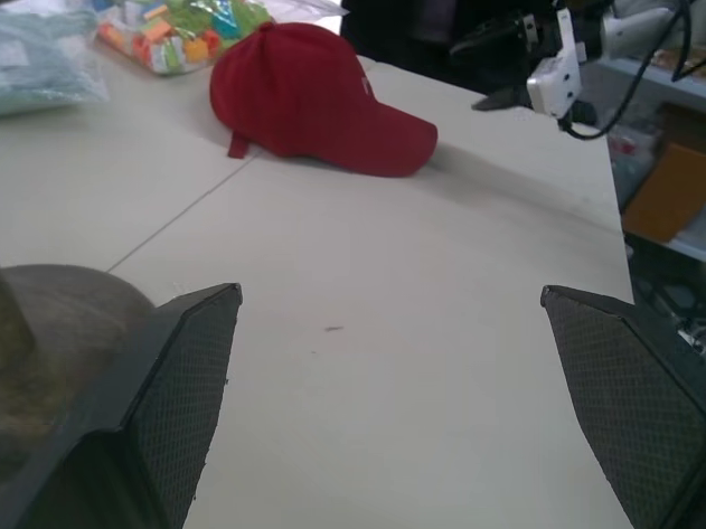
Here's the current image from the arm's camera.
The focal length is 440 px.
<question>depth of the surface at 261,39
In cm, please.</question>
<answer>44.6</answer>
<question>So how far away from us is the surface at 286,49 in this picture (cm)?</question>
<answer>44.2</answer>
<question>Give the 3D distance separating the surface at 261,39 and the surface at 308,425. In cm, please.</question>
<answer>38.8</answer>
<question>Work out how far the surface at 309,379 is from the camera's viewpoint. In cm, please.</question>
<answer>25.6</answer>
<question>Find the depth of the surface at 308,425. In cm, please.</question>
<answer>23.4</answer>
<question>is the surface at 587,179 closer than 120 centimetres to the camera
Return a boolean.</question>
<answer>True</answer>
